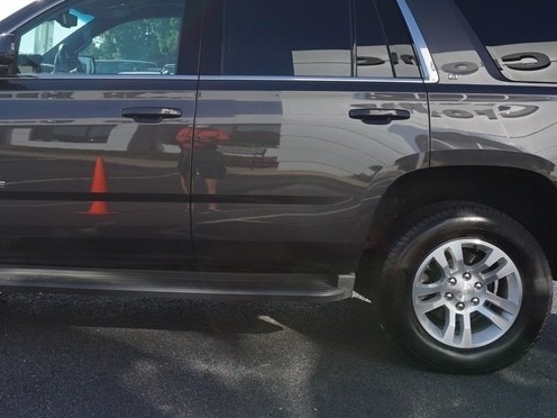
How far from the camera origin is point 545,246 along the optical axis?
4.46 meters

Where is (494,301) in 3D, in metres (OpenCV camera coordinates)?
(1.04, 0.44, 4.17)

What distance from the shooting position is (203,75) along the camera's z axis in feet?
13.0

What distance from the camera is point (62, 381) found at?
366cm

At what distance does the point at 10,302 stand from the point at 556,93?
10.8ft

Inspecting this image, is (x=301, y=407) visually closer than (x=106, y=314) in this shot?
Yes

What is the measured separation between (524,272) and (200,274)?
1.57m

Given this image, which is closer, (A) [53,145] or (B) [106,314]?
(A) [53,145]

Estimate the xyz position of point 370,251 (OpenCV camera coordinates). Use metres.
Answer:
(0.47, 0.21, 4.37)

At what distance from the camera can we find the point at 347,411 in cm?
357

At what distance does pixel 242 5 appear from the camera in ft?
13.4

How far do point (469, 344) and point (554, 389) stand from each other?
41 centimetres

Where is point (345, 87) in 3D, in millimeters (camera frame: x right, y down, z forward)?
(325, -599, 3986)

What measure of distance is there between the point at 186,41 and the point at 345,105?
863 millimetres

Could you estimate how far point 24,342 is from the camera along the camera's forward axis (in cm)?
416

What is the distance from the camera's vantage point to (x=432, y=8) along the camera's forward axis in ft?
13.7

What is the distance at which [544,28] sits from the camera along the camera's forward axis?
13.9 feet

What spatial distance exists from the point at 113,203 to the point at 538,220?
2.19m

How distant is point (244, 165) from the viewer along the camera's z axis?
154 inches

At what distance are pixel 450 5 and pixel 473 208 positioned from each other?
1.04 m
